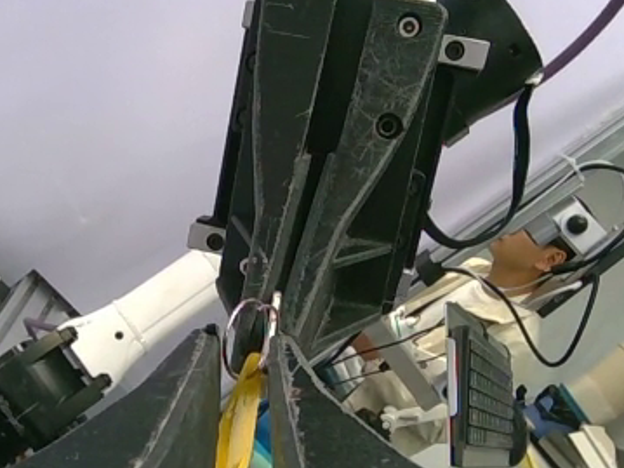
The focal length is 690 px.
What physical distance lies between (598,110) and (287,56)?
2.288 ft

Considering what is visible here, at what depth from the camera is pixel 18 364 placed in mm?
509

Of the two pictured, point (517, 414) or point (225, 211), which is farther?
point (517, 414)

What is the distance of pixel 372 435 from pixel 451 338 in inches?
25.65

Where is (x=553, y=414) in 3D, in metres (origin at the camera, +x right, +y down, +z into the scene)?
(1.021, 0.767, 2.928)

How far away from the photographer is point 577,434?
109.22 inches

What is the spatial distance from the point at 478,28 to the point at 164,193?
0.590 m

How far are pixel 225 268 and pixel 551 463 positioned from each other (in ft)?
9.110

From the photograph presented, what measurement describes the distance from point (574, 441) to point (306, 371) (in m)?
2.941

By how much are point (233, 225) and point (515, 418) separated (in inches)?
33.25

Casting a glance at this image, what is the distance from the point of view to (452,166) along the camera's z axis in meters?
0.814

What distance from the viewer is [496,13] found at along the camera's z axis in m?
0.284

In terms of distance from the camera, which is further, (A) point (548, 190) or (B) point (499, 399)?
(B) point (499, 399)

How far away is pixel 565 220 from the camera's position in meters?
0.813

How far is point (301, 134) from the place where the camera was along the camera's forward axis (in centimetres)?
19.5

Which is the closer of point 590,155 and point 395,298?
point 395,298

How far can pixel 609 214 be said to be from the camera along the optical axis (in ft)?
2.690

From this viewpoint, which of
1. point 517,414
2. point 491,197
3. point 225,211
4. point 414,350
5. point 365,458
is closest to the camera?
point 365,458

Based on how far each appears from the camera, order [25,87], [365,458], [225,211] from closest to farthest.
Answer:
1. [365,458]
2. [225,211]
3. [25,87]

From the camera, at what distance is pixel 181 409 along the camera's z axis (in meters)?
0.097

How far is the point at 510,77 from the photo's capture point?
0.289 m

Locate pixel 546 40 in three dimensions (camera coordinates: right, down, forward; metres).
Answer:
(0.260, -0.214, 0.788)

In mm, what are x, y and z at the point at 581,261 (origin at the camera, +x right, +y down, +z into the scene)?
(277, 29, 722)
